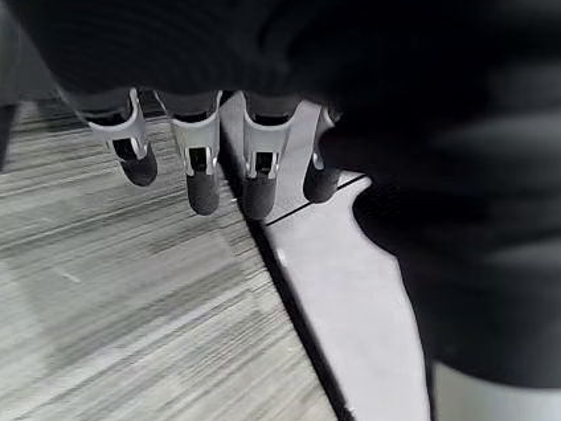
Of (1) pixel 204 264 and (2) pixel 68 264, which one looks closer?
(2) pixel 68 264

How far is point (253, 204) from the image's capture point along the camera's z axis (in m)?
0.186

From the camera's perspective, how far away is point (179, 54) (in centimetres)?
8.0

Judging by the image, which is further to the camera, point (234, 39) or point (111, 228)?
point (111, 228)

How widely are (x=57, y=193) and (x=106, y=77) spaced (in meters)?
0.605

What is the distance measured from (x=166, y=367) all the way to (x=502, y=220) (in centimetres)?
66.8

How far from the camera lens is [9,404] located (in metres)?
0.478

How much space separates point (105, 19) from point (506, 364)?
0.087m

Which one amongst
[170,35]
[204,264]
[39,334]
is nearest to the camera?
[170,35]

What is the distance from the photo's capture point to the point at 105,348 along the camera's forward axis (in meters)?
0.581

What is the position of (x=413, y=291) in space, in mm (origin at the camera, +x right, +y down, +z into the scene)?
(24, 15, 76)

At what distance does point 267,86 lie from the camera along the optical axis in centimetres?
8.6

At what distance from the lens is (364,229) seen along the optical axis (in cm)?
8.0

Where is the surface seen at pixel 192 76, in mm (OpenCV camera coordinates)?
(-18, -27, 86)

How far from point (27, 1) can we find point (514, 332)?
0.095 metres

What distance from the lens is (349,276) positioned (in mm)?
772

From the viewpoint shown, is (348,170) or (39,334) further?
(39,334)

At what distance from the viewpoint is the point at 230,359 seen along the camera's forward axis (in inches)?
28.87

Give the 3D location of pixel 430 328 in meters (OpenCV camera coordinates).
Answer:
(0.027, 0.022, 0.075)

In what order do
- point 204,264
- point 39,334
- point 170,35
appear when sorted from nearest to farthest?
1. point 170,35
2. point 39,334
3. point 204,264

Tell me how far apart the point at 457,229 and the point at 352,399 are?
87.7cm

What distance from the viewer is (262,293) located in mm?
842
